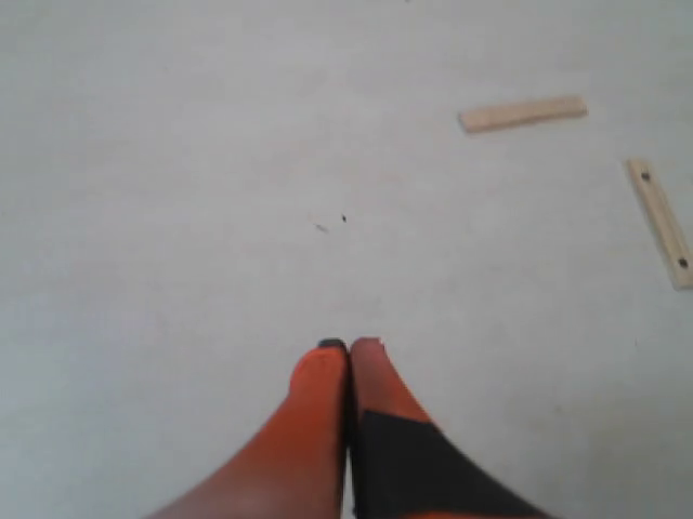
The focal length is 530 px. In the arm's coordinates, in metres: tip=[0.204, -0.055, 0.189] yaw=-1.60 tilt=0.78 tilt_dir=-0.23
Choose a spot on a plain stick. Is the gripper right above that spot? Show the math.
Plain stick: pixel (523, 114)
Going straight down, the gripper lands at: (278, 427)
Offset right in the image ≈ 0.185 m
Offset up in the image ≈ 0.239 m
Image right, in the arm's axes = (cos(yaw), sin(yaw)) = (cos(-1.60), sin(-1.60)) = (-0.029, -1.000)
Image up, in the arm's axes = (-sin(yaw), cos(yaw)) = (1.000, -0.029)
Move = offset right * image right + offset up * image up = 0.185 * (-0.029, -1.000) + 0.239 * (1.000, -0.029) = (0.234, -0.192) m
Goal = tip + move = (0.204, -0.055) + (0.234, -0.192) = (0.438, -0.247) m
Distance to move = sqrt(0.234^2 + (-0.192)^2) = 0.303 m
Lined up (within 0.02 m)? 0.303 >= 0.02, so no
